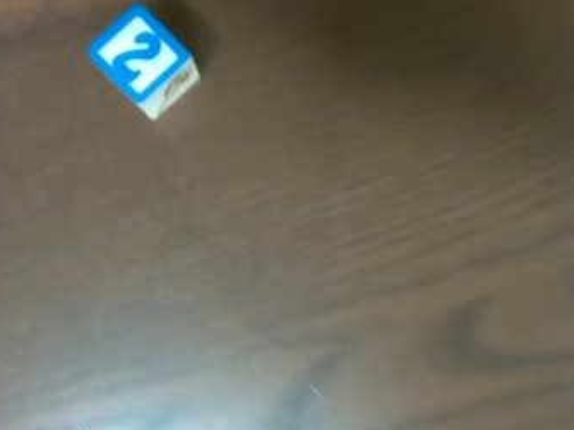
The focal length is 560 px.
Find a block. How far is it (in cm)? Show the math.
Location: (146, 62)
Edge pixels: (119, 88), (172, 34)
Size in pixels = √((172 - 119)² + (88 - 34)²) = 76 px
Real size ≈ 3.0 cm
Depth = focal length × real size / size in pixels = 560 × 3.0 / 76 = 22.1 cm
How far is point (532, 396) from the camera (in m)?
0.290
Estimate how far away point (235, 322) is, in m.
0.263
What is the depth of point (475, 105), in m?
0.275
